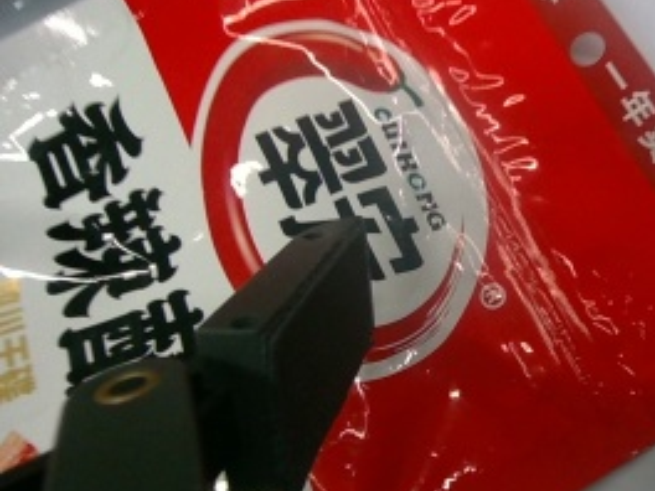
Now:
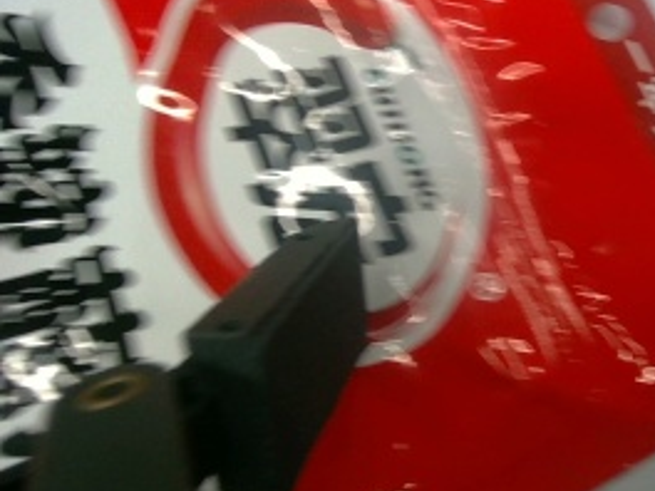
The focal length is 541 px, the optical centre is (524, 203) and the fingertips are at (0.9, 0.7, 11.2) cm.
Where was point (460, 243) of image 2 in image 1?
[465, 257]
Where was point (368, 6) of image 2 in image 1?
[374, 57]
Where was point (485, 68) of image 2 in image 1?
[479, 103]
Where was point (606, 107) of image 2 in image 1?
[592, 125]
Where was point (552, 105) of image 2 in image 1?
[541, 129]
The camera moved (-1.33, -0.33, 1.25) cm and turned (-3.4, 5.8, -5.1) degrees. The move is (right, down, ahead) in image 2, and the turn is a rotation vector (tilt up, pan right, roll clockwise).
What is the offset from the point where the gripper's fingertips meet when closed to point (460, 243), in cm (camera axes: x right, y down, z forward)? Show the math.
Match in image 1: (465, 257)
Lens distortion: small
With the camera's turn undone = (465, 257) rotated by (3.4, -5.8, 5.1) degrees = (406, 217)
Disparity in x = 406 − 460 = -54 px
Pixels from centre = 406 − 524 = -118 px
Depth = (focal length × move right − pixels from centre × move ahead) ÷ disparity = (541 × (-1.33) − (-118) × 1.25) ÷ (-54) = (-719.53 − (-147.5)) ÷ (-54) = -572.03 ÷ (-54) = 10.6 cm
Right of the camera = (x − centre x) × depth ÷ focal length = (460 − 524) × 10.6 ÷ 541 = -1.3 cm
Down from the camera = (y − centre y) × depth ÷ focal length = (243 − 203) × 10.6 ÷ 541 = 0.8 cm
From the fingertips = (right, down, depth) − fingertips = (-1.3, 0.8, 10.6) − (0.9, 0.7, 11.2) = (-2.2, 0.1, -0.6) cm
Between the fingers? maybe
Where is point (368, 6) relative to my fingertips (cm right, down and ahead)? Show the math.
Match in image 1: (374, 57)
Lens distortion: small
With the camera's turn undone = (374, 57) rotated by (3.4, -5.8, 5.1) degrees = (326, 0)
Disparity in x = 326 − 368 = -42 px
Pixels from centre = 326 − 524 = -198 px
Depth = (focal length × move right − pixels from centre × move ahead) ÷ disparity = (541 × (-1.33) − (-198) × 1.25) ÷ (-42) = (-719.53 − (-247.5)) ÷ (-42) = -472.03 ÷ (-42) = 11.2 cm
Right of the camera = (x − centre x) × depth ÷ focal length = (368 − 524) × 11.2 ÷ 541 = -3.2 cm
Down from the camera = (y − centre y) × depth ÷ focal length = (6 − 203) × 11.2 ÷ 541 = -4.1 cm
From the fingertips = (right, down, depth) − fingertips = (-3.2, -4.1, 11.2) − (0.9, 0.7, 11.2) = (-4.1, -4.8, 0.0) cm
Between the fingers? no
